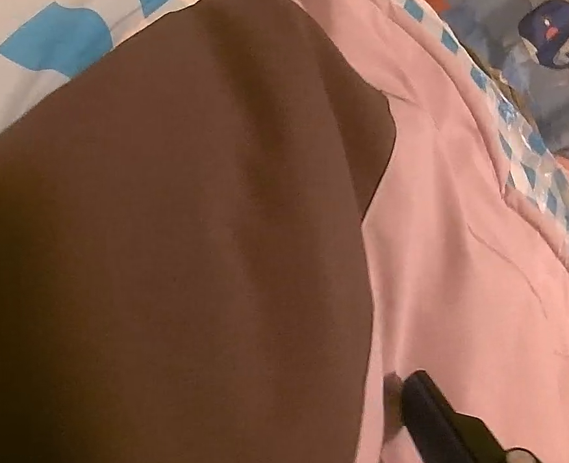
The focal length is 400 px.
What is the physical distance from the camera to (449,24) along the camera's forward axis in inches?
38.55

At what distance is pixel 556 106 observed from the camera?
1063 millimetres

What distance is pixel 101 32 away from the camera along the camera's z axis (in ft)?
0.607

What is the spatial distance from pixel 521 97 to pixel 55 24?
3.772 ft

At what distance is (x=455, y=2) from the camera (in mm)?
919

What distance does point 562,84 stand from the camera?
982 mm

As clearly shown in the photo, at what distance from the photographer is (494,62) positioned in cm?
95.1

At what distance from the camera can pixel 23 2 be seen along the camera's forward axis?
15.3cm

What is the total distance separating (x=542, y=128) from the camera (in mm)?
1119

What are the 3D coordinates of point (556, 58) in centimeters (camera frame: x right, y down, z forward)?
(81.1, -52.8, 91.4)

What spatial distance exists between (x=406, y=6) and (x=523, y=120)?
15.99 inches

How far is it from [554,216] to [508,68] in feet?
1.402

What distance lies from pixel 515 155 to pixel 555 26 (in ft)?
1.573

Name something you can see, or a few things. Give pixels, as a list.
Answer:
- large soft garment (126, 285)

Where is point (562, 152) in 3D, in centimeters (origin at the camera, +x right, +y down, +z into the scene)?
(97.8, -29.9, 115.4)
